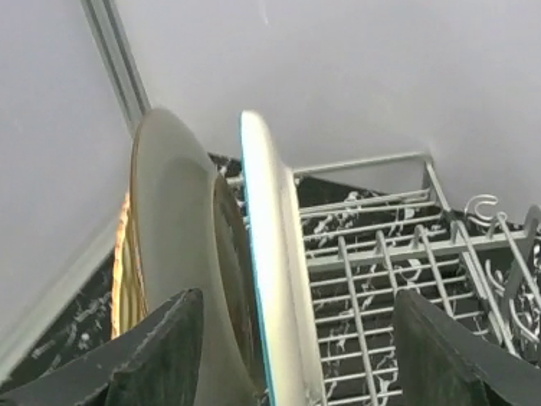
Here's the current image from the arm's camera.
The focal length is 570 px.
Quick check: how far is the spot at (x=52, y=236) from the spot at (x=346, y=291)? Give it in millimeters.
409

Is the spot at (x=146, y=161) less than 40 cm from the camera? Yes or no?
yes

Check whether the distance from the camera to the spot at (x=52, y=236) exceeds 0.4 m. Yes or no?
yes

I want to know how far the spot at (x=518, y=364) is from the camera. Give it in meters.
0.089

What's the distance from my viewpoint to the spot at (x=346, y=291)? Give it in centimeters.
66.0

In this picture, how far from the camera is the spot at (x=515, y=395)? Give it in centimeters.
7.5

